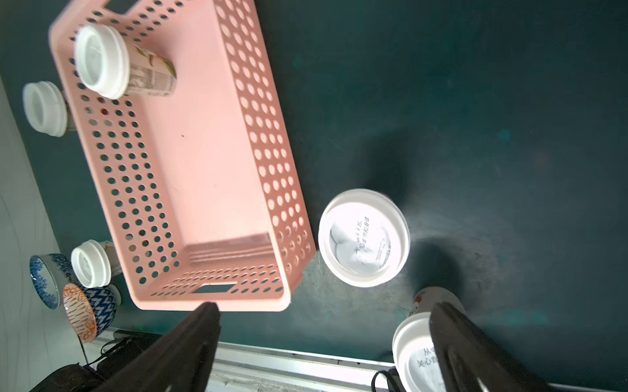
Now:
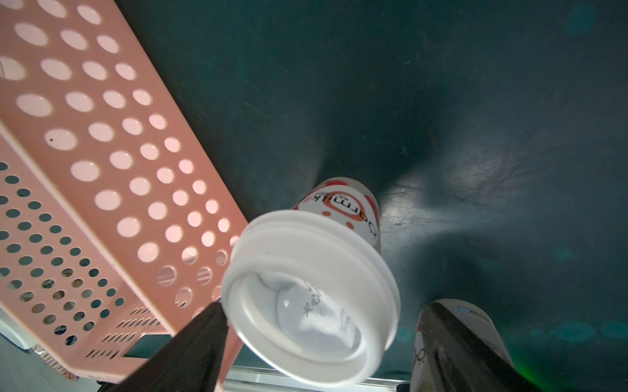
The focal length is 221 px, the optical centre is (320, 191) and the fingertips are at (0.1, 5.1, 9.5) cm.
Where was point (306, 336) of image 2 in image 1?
[353, 264]
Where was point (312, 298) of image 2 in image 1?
[360, 245]
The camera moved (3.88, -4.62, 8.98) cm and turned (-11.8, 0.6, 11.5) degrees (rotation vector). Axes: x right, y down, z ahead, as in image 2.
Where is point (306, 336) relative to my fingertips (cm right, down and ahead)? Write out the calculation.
In image 1: (353, 264)
Lens distortion: small
With the camera's turn undone = (353, 264) rotated by (11.8, -0.6, -11.5) degrees = (358, 209)
Disparity in y = 209 - 336 = -127 px
Pixels from centre = 209 - 191 = 18 px
Depth = (focal length * move down - pixels from centre * move ahead) / disparity = (221 * (-4.62) - 18 * 8.98) / (-127) = (-1021.02 - 161.64) / (-127) = -1182.66 / (-127) = 9.3 cm
Right of the camera: about -0.6 cm
Down from the camera: about 5.7 cm
Offset = (right, down, depth) - fingertips = (-0.6, 5.7, 9.3) - (0.1, 5.1, 9.5) = (-0.7, 0.6, -0.2) cm
Would closing now pinch that exact spot? yes
